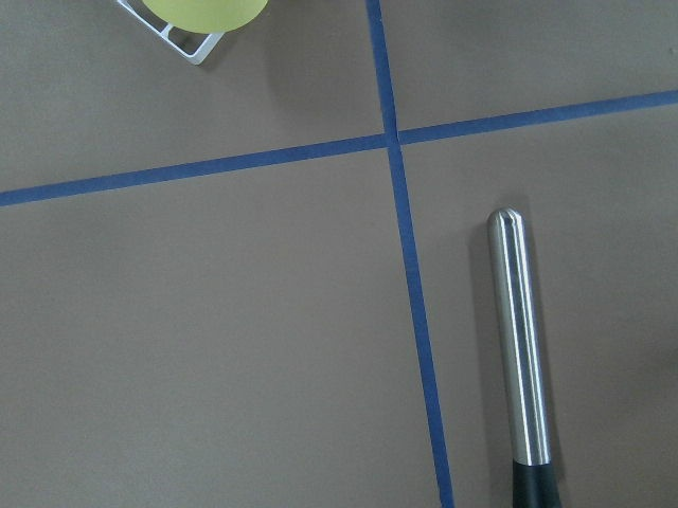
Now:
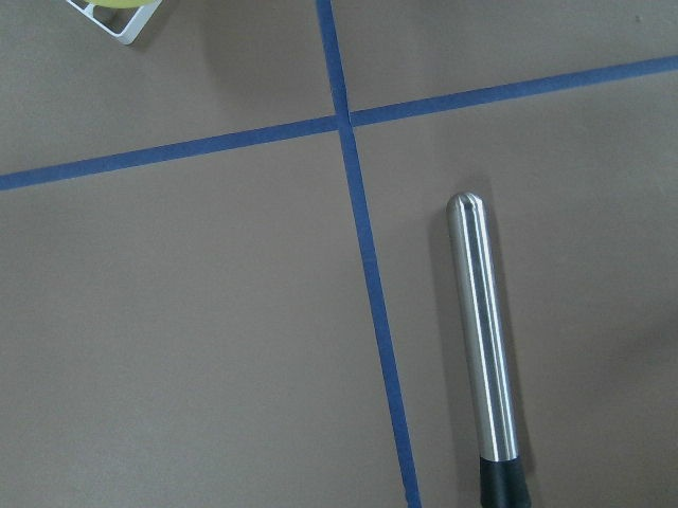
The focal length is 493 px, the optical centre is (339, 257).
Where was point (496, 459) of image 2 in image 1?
[529, 463]
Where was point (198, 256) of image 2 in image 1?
[253, 260]
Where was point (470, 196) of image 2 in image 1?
[510, 211]
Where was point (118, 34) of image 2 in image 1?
[190, 55]
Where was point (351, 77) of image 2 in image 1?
[400, 99]
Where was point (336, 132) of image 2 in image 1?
[385, 149]
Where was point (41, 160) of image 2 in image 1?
[114, 167]
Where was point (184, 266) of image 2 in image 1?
[240, 269]
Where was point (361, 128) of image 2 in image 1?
[408, 146]
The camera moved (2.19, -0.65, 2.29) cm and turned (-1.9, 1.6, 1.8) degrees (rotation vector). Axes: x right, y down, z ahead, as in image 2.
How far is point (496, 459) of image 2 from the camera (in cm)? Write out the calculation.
Match in image 1: (529, 463)
Lens distortion: small
Without the rotation = (529, 463) rotated by (1.9, -1.6, -1.8) degrees = (517, 436)
Shift in y = 436 − 459 = -23 px
Pixels from centre = 436 − 257 = 179 px
Depth = (focal length × move down − pixels from centre × move ahead) ÷ shift = (493 × (-0.65) − 179 × 2.29) ÷ (-23) = (-320.45 − 409.91) ÷ (-23) = -730.36 ÷ (-23) = 31.8 cm
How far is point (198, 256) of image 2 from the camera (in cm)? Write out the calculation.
Match in image 1: (253, 260)
Lens distortion: small
Without the rotation = (253, 260) rotated by (1.9, -1.6, -1.8) degrees = (239, 247)
Shift in x = 239 − 198 = 41 px
Pixels from centre = 239 − 339 = -100 px
Depth = (focal length × move right − pixels from centre × move ahead) ÷ shift = (493 × 2.19 − (-100) × 2.29) ÷ 41 = (1079.67 − (-229)) ÷ 41 = 1308.67 ÷ 41 = 31.9 cm
